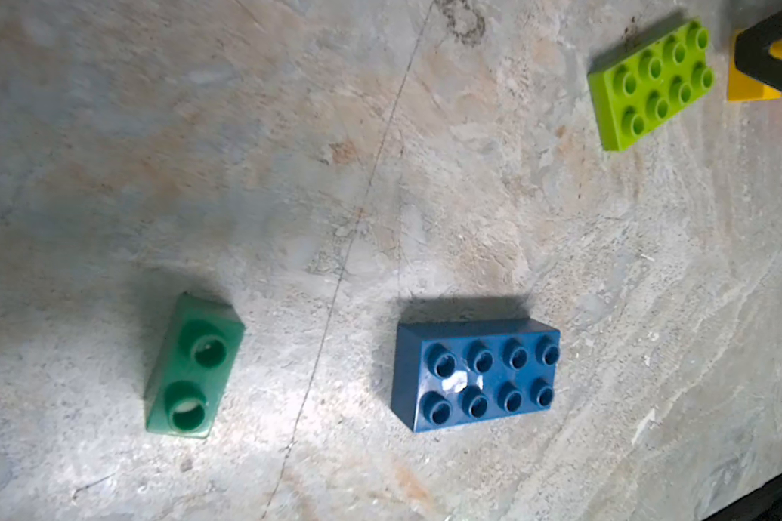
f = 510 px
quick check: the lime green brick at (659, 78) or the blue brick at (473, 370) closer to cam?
The blue brick

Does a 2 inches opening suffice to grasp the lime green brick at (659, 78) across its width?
Yes

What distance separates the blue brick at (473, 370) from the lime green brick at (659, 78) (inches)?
Approximately 5 inches

